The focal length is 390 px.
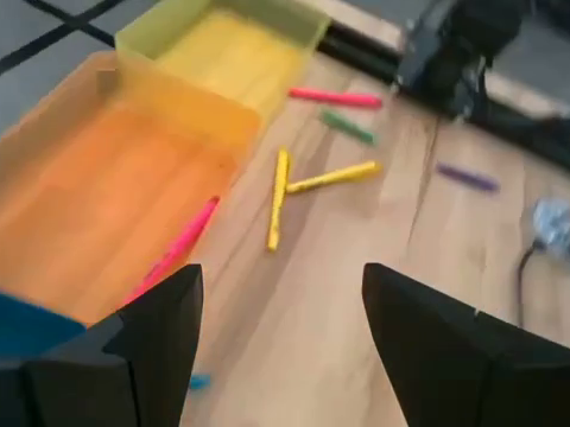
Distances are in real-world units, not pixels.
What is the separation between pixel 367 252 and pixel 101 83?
34.6 centimetres

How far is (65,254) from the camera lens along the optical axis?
31.7cm

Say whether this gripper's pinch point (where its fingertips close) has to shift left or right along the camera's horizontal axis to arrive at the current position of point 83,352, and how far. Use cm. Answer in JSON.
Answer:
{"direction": "left", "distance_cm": 3.1}

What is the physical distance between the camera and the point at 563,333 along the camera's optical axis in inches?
17.22

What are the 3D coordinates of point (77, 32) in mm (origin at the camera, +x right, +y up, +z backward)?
(-988, 865, -1747)

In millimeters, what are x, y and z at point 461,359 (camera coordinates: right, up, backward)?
(30, -25, -68)

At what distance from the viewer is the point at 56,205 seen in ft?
1.11

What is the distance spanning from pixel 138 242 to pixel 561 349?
0.33m

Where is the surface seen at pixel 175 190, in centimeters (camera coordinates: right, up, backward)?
(-11.3, 2.4, -38.8)

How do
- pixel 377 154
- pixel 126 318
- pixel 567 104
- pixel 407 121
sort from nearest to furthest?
1. pixel 126 318
2. pixel 377 154
3. pixel 407 121
4. pixel 567 104

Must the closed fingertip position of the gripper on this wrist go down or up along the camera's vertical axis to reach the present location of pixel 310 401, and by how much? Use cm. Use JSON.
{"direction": "down", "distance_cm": 13.5}

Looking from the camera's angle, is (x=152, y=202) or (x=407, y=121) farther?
(x=407, y=121)

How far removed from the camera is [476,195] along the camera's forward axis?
52.3cm

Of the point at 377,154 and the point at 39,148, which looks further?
the point at 377,154

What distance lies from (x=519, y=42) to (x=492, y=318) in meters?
3.62

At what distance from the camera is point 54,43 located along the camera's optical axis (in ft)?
5.45

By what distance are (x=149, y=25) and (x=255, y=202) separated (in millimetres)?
254

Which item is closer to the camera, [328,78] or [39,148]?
[39,148]

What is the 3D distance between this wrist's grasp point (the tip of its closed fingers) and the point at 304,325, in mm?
256

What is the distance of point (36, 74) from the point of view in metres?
1.53

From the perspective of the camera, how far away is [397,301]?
8.9 centimetres

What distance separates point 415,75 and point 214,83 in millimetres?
306

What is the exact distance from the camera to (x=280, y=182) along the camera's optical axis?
0.43 meters

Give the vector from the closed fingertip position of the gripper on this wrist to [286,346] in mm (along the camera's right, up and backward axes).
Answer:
(1, -96, -225)

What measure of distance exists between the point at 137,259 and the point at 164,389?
11.32 inches

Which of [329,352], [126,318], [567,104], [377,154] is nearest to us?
[126,318]

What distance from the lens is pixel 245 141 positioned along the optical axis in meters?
0.42
